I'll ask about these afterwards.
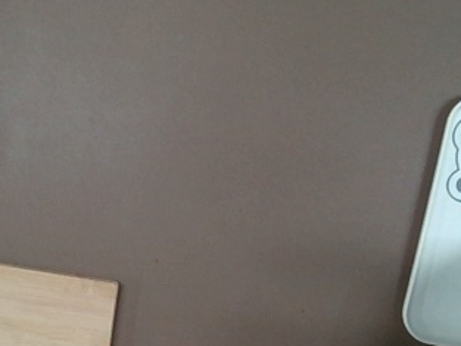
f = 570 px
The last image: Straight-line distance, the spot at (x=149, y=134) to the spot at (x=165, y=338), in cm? 22.2
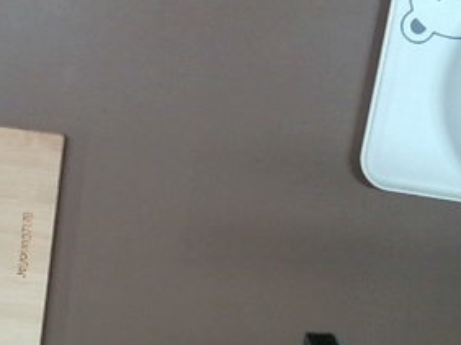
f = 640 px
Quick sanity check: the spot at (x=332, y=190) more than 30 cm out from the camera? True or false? True
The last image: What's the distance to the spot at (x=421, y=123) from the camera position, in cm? 68.3
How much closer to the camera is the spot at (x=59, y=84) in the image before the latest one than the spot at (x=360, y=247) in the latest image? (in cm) 9.6
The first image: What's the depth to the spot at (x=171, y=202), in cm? 61.2
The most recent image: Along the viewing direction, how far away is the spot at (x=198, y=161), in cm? 66.5
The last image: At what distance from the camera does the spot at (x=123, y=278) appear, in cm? 67.8
